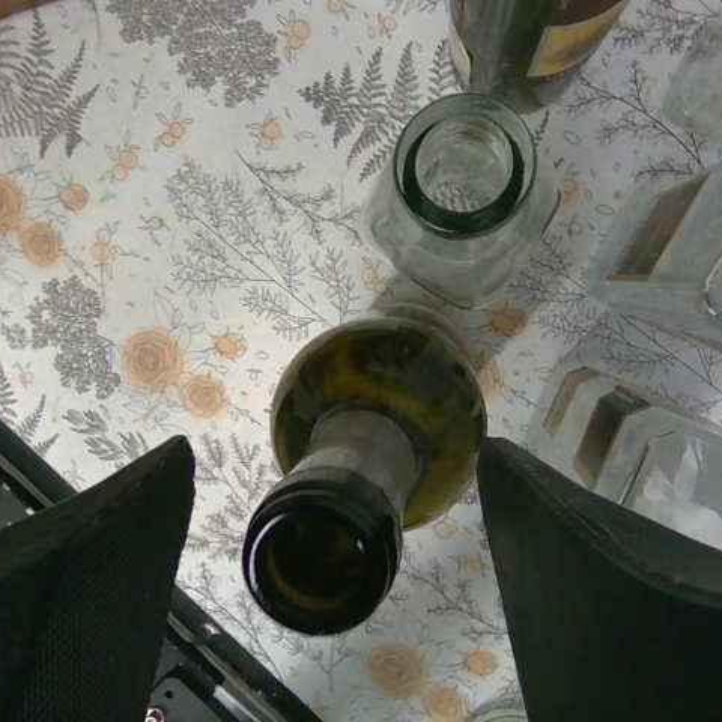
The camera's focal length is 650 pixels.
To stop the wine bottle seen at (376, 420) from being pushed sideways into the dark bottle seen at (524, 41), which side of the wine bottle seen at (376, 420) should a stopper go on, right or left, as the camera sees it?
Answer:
right
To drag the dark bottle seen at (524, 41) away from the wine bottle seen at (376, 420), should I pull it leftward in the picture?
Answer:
no
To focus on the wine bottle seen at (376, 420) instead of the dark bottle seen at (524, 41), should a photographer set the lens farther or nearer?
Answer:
nearer
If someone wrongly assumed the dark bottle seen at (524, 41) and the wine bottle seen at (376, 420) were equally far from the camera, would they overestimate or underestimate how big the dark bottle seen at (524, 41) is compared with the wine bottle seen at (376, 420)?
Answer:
underestimate
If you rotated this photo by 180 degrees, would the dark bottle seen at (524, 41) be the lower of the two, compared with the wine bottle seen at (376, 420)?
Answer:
yes
